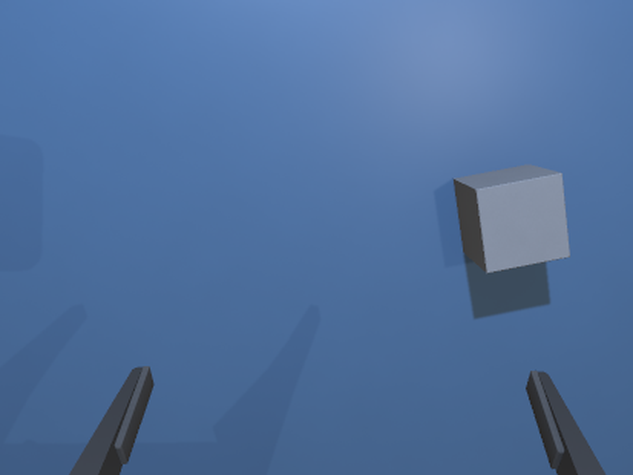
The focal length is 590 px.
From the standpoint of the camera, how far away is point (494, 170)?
0.965ft

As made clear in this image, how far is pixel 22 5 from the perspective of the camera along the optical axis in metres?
0.27

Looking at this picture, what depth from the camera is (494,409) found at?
1.063ft

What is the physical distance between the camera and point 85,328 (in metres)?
0.30

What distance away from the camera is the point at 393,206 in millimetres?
297

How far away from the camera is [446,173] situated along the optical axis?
29.4 centimetres

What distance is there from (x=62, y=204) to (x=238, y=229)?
8.5 centimetres

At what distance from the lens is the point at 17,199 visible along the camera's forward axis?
29.0 cm

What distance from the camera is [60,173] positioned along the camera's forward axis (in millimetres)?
288

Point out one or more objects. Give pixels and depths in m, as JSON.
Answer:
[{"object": "block", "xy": [512, 216], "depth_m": 0.260}]

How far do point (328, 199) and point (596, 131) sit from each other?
0.458ft

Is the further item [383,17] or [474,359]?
[474,359]

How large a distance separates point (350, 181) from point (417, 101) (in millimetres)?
51

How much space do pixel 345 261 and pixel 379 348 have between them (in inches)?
2.04

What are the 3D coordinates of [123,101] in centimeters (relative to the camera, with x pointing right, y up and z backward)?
(-9.1, 6.4, -28.1)

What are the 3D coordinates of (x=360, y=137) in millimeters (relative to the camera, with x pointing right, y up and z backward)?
(22, 49, -288)
